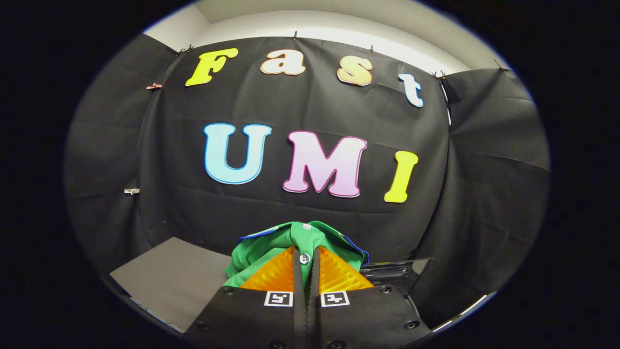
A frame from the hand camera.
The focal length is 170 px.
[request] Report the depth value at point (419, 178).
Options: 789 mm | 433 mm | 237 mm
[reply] 789 mm
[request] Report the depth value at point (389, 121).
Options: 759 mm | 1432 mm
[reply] 759 mm
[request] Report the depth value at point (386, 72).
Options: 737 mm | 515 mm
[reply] 737 mm
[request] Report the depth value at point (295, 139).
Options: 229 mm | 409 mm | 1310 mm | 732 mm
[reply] 732 mm
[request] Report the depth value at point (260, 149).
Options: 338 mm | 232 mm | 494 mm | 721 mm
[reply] 721 mm
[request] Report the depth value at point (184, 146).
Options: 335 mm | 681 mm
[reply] 681 mm
